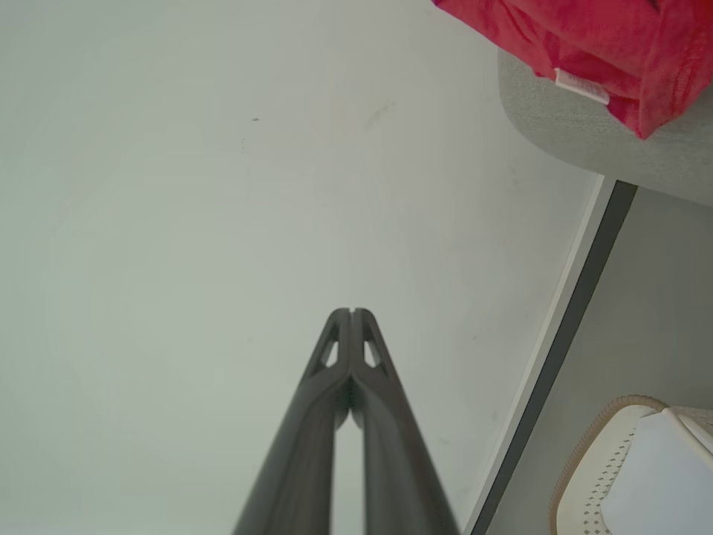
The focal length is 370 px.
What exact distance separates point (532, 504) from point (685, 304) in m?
0.538

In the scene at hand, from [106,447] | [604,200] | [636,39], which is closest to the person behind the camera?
[636,39]

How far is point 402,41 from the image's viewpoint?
49.4 cm

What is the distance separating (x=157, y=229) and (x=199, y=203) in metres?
0.080

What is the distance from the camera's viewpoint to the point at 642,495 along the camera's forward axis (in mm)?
413

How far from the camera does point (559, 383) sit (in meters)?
0.727

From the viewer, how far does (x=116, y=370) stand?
65.0cm

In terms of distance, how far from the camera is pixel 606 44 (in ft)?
0.523

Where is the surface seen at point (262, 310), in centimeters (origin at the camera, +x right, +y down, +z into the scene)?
(-16.5, 7.7, 62.3)

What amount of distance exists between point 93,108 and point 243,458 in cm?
68.6

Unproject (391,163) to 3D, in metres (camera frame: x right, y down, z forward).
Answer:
(0.050, -0.153, 0.549)

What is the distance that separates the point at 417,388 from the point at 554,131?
1.731 feet

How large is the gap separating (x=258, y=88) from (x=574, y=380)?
755 millimetres

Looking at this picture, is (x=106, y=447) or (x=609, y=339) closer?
(x=609, y=339)

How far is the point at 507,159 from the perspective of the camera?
0.557 metres

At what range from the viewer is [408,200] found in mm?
570

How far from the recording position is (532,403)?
2.374 ft

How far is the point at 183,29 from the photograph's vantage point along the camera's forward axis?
47.6 cm

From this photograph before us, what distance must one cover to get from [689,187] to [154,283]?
66.5 cm

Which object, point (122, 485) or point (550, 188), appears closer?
point (550, 188)

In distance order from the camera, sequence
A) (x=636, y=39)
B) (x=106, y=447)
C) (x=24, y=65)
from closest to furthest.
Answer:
(x=636, y=39)
(x=24, y=65)
(x=106, y=447)

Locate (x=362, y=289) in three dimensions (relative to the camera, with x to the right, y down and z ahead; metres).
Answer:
(0.009, 0.039, 0.618)
